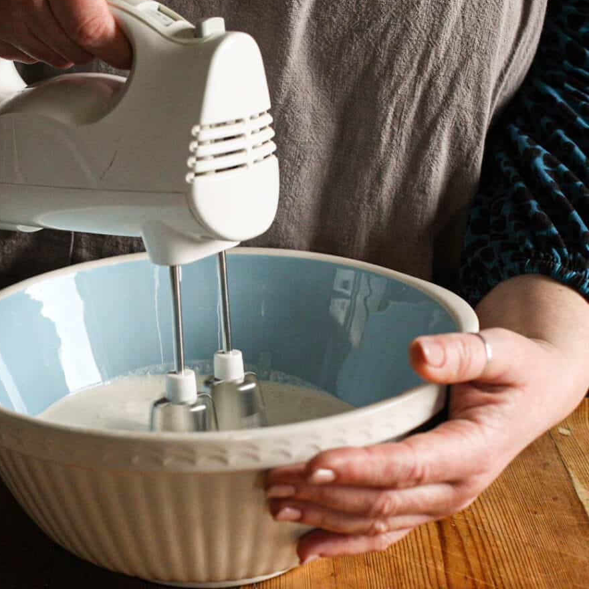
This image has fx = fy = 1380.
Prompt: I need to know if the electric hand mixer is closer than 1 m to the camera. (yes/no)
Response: Yes

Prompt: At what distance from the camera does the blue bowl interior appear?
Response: 0.821 m

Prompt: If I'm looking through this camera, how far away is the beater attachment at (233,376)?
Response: 0.737 m

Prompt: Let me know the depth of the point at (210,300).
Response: 0.837 m

